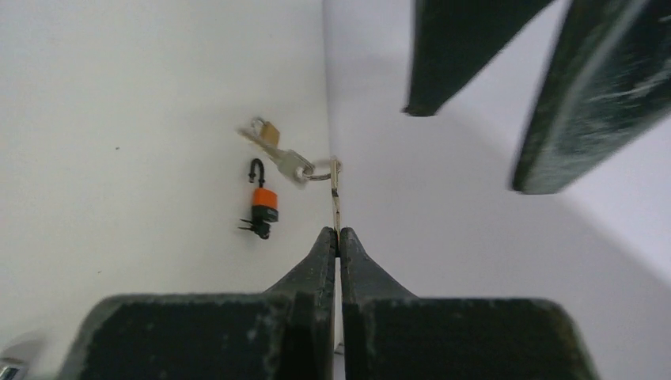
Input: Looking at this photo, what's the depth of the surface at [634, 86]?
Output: 7.1 centimeters
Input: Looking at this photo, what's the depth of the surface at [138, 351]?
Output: 3.1 centimeters
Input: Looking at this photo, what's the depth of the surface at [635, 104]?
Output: 7.3 centimeters
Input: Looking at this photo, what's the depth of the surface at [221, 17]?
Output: 41.6 centimeters
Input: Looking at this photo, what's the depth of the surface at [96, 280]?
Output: 30.0 centimeters
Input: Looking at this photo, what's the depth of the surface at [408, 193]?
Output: 66.6 centimeters
